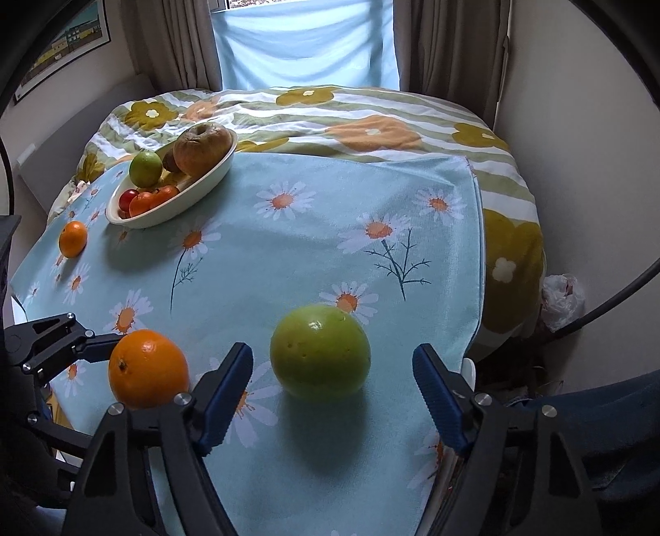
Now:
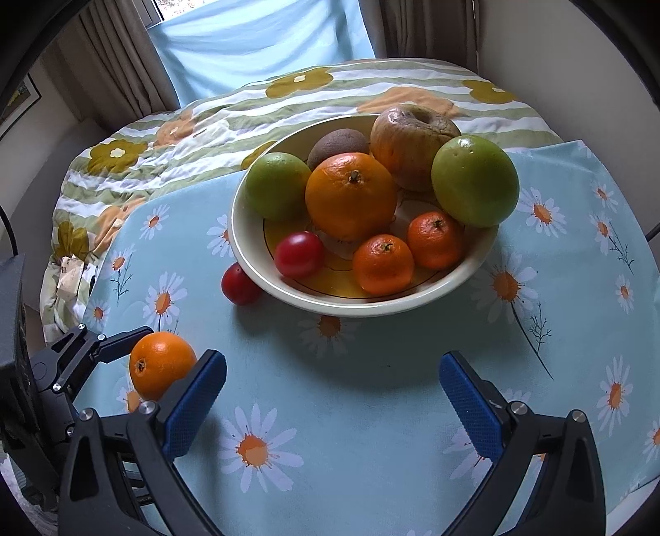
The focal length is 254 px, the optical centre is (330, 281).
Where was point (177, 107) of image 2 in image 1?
[218, 90]
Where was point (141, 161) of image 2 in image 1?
[166, 127]
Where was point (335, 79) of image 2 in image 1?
[334, 100]
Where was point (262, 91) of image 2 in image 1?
[274, 96]
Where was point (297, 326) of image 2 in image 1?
[117, 234]
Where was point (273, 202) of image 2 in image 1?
[135, 174]
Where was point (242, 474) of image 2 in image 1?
[68, 293]
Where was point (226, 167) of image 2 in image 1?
hidden
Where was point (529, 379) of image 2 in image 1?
[158, 299]
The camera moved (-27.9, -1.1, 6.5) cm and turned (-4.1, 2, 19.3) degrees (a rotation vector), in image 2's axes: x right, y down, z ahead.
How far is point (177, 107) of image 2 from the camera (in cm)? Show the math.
In image 1: (218, 90)
Lens distortion: too large to triangulate
Depth ~ 103.5 cm
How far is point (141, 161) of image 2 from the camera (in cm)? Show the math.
In image 1: (166, 127)
Lens distortion: too large to triangulate
Depth ~ 73.9 cm
